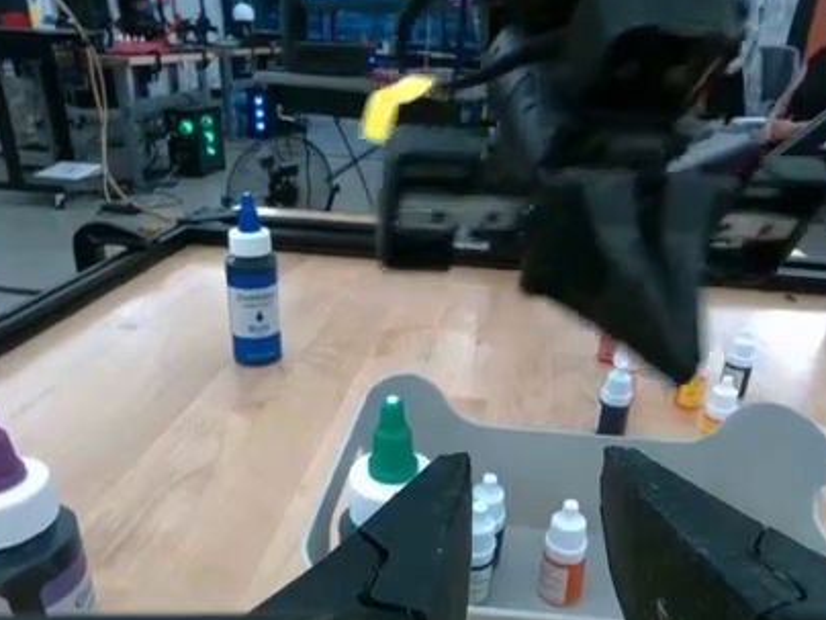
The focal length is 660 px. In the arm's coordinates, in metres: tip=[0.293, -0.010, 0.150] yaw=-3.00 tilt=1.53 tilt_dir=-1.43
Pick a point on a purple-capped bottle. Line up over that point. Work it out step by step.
Purple-capped bottle: at (9, 518)
Where the gripper would land: below the picture
Gap right in the picture ≈ -0.134 m
Gap up in the picture ≈ 0.055 m
Picture right, in the arm's axes = (cos(yaw), sin(yaw)) = (cos(-3.00), sin(-3.00)) = (-0.990, -0.141)
Picture up, in the arm's axes = (-sin(yaw), cos(yaw)) = (0.141, -0.990)
Move = gap right × picture right + gap up × picture up = -0.134 × (-0.990, -0.141) + 0.055 × (0.141, -0.990) = (0.140, -0.036) m
Goal = tip + move = (0.293, -0.010) + (0.140, -0.036) = (0.433, -0.046) m
Distance to move = √(0.140² + (-0.036)²) = 0.145 m
Lined up already (within 0.02 m)? 0.145 ≥ 0.02, so no
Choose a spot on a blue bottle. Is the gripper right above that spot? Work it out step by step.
Blue bottle: at (252, 285)
Where the gripper would land: below the picture
Gap right in the picture ≈ -0.151 m
Gap up in the picture ≈ 0.325 m
Picture right, in the arm's axes = (cos(yaw), sin(yaw)) = (cos(-3.00), sin(-3.00)) = (-0.990, -0.141)
Picture up, in the arm's axes = (-sin(yaw), cos(yaw)) = (0.141, -0.990)
Move = gap right × picture right + gap up × picture up = -0.151 × (-0.990, -0.141) + 0.325 × (0.141, -0.990) = (0.195, -0.300) m
Goal = tip + move = (0.293, -0.010) + (0.195, -0.300) = (0.488, -0.310) m
Distance to move = √(0.195² + (-0.300)²) = 0.358 m
Lined up (within 0.02 m)? 0.358 ≥ 0.02, so no
